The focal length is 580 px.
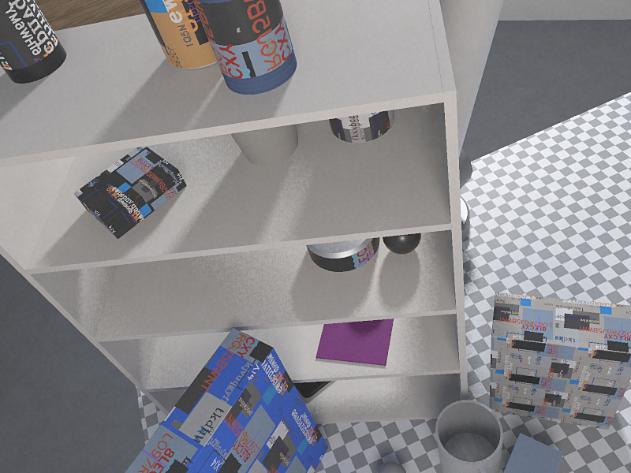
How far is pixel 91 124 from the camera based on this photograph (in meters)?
0.46

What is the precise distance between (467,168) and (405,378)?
342 mm

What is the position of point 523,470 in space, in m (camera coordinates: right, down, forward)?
(0.252, 0.283, 0.708)

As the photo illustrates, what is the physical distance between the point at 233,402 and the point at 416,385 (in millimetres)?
360

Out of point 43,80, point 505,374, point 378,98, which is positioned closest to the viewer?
point 378,98

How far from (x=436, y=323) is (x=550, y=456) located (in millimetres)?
207

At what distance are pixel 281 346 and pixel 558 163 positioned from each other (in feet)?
2.08

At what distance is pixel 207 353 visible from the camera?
799 millimetres

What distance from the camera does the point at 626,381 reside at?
658 millimetres

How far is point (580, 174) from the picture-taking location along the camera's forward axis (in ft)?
3.42

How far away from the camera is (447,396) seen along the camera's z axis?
832mm

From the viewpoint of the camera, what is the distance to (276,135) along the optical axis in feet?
1.85

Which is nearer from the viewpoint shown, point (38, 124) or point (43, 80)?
point (38, 124)

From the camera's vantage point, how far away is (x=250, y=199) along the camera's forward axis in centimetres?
57.1

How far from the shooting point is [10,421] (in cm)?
210.0

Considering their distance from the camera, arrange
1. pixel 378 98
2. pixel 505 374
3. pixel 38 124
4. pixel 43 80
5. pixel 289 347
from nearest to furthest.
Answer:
pixel 378 98 < pixel 38 124 < pixel 43 80 < pixel 505 374 < pixel 289 347

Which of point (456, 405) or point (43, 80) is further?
point (456, 405)

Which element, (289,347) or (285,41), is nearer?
(285,41)

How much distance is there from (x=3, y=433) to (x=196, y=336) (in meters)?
1.67

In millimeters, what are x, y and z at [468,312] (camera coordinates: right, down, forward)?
(240, 120, 918)

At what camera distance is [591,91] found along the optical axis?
2.53 m

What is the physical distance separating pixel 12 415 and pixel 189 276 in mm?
1798

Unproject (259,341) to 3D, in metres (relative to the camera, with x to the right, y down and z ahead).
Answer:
(-0.060, 0.111, 0.616)
